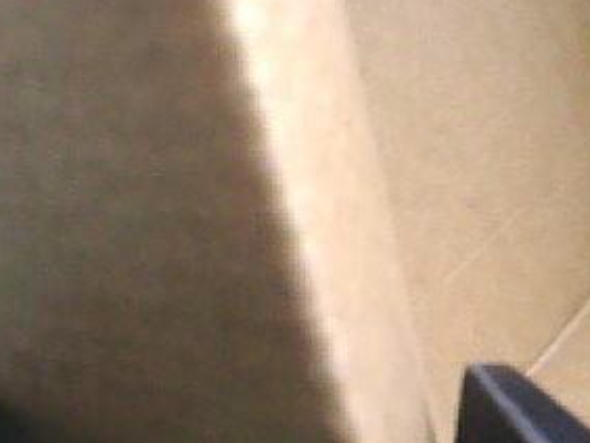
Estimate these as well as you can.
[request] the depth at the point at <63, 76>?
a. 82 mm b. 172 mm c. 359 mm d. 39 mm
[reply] a
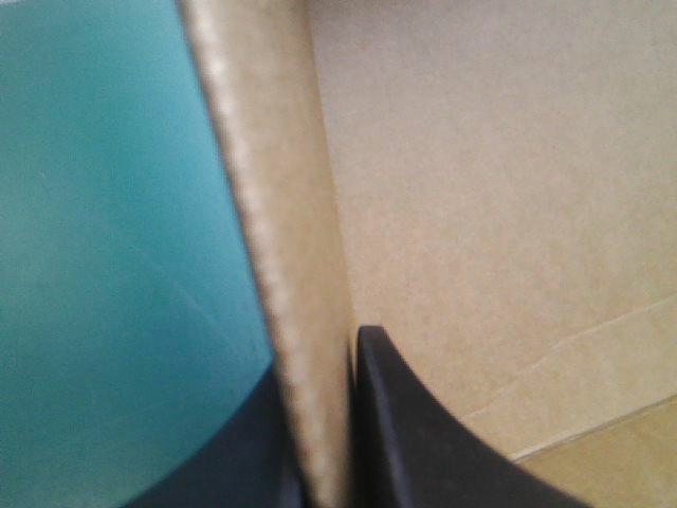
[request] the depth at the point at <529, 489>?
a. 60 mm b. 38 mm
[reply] a
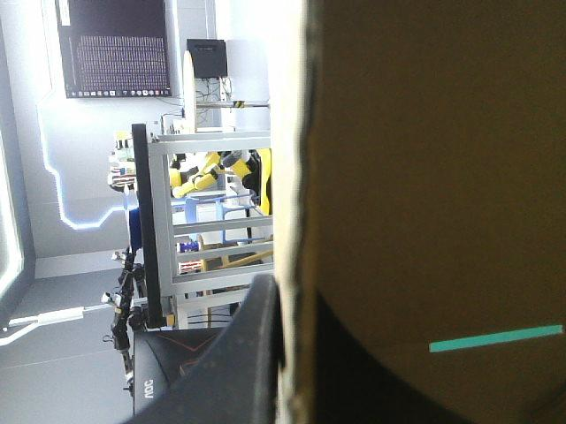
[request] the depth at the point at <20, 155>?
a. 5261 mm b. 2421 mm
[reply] a
